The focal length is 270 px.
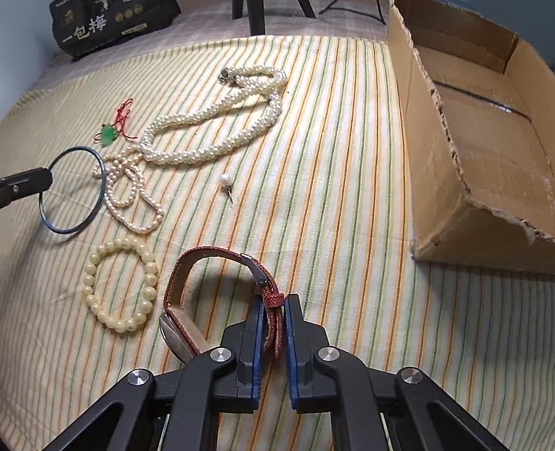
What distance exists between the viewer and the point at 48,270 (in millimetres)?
151

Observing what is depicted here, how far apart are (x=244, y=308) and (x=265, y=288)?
0.03 m

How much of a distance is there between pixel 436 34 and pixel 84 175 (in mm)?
375

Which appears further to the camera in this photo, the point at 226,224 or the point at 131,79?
the point at 131,79

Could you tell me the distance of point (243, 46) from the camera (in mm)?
234

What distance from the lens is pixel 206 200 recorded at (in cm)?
15.8

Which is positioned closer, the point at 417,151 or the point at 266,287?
the point at 266,287

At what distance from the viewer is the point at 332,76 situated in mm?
199

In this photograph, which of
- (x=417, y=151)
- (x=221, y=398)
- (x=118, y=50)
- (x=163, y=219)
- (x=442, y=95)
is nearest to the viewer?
(x=221, y=398)

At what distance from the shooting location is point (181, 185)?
0.17m

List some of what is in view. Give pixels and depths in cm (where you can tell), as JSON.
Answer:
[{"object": "cream bead bracelet", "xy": [120, 288]}, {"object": "cardboard box", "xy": [494, 140], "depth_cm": 15.6}, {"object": "red watch", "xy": [210, 288], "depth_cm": 13.6}, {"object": "thick pearl necklace", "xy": [214, 122]}]

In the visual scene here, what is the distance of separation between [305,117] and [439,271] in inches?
5.25

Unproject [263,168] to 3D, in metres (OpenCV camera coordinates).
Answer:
(-0.009, -0.035, 0.163)

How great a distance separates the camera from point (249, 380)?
70 mm

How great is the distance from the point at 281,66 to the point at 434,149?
0.542 feet

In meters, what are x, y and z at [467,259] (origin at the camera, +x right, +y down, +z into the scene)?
(0.098, 0.017, 0.112)

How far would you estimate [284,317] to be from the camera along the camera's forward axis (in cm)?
10.5

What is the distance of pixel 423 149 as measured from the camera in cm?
12.2
